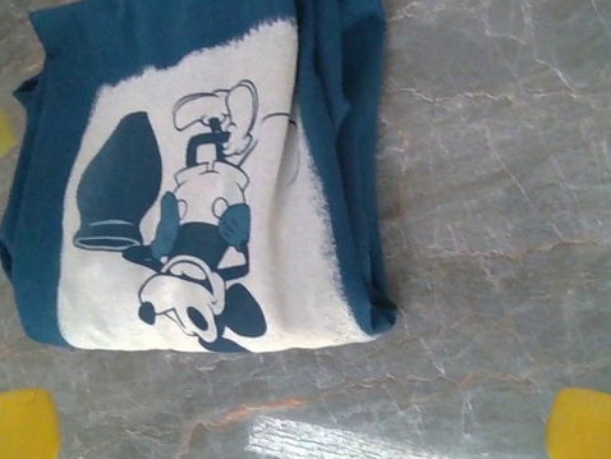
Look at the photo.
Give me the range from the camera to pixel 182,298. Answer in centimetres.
23.3 centimetres
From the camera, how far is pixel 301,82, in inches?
8.1 inches
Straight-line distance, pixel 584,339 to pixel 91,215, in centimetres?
24.1 centimetres
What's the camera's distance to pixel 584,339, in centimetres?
20.6 centimetres
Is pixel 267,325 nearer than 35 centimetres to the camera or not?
yes
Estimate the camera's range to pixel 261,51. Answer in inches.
8.3 inches
